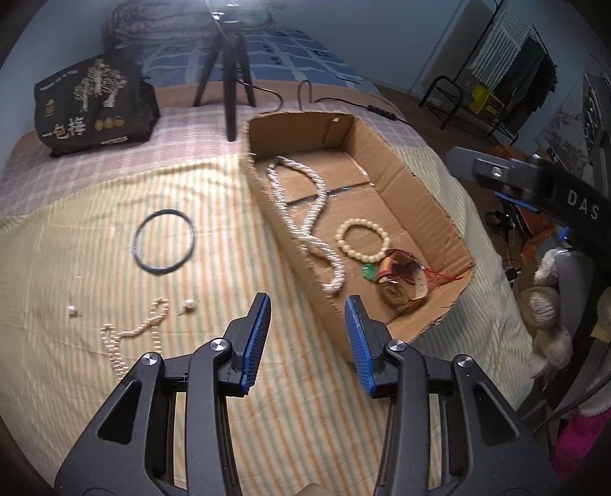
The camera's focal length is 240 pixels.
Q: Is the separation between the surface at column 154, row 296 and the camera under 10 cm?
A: no
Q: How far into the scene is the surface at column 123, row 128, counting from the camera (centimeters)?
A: Approximately 22.4 cm.
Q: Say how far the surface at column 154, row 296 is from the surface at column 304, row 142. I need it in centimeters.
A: Around 25.6 cm, point to point.
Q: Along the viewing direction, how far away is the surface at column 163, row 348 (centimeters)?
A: 15.5 cm.
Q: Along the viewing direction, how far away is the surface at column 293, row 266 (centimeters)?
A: Looks like 21.5 cm.
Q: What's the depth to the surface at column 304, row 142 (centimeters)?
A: 29.6 cm, roughly.
